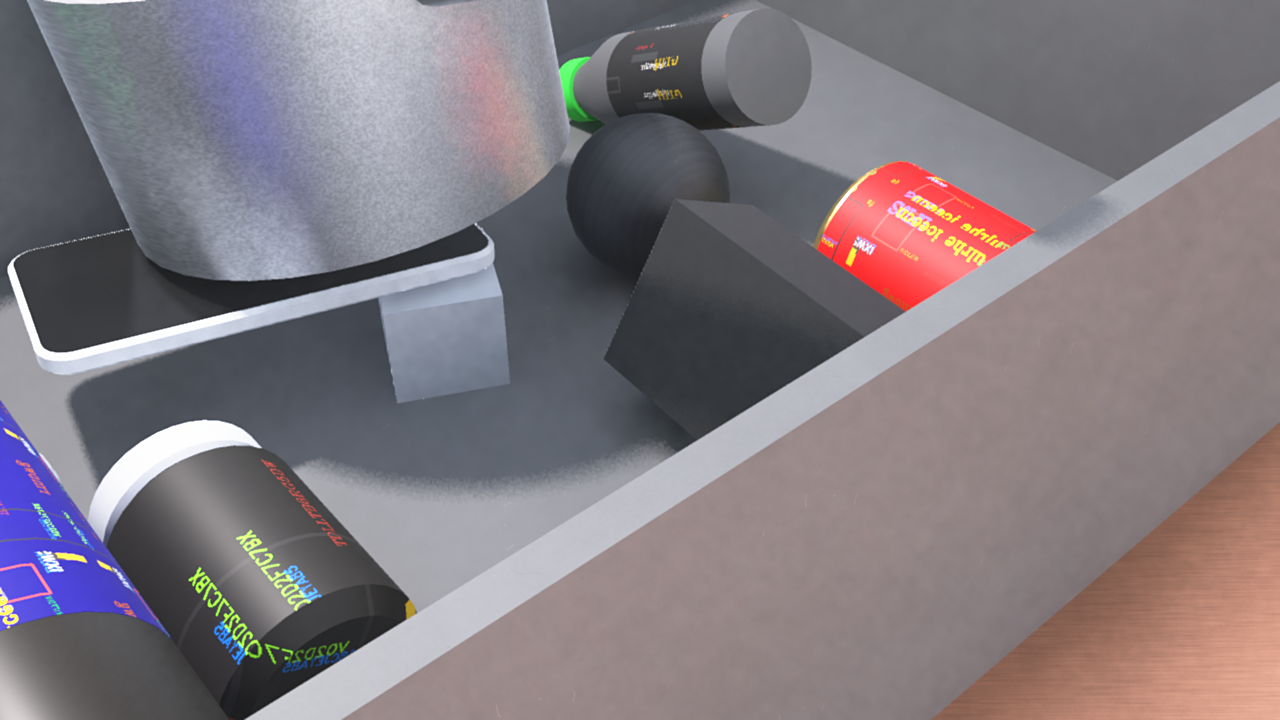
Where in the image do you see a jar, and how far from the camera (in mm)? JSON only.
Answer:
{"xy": [241, 563], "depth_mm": 361}

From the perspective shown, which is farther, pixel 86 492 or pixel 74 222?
pixel 74 222

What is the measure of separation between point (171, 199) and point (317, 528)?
4.97 inches

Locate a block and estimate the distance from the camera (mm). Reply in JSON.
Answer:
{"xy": [446, 337], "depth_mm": 485}

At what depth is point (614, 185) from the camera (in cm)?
51.4

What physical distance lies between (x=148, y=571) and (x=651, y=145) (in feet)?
0.808

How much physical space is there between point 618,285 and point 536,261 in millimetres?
39

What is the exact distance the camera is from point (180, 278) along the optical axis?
463 millimetres

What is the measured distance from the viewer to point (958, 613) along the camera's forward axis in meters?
0.367

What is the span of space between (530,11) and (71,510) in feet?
0.735

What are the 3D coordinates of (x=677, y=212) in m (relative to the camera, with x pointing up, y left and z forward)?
(0.050, -0.013, 0.455)

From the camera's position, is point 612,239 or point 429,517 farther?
point 612,239

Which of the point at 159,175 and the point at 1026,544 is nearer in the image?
the point at 1026,544

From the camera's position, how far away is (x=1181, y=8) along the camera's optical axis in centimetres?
55.1

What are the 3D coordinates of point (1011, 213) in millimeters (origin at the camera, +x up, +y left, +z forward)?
(65, -165, 593)

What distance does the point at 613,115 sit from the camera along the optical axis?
0.597m

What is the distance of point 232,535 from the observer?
14.48 inches

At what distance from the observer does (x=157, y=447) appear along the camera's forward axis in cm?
39.7

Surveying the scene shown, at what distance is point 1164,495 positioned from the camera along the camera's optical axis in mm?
444
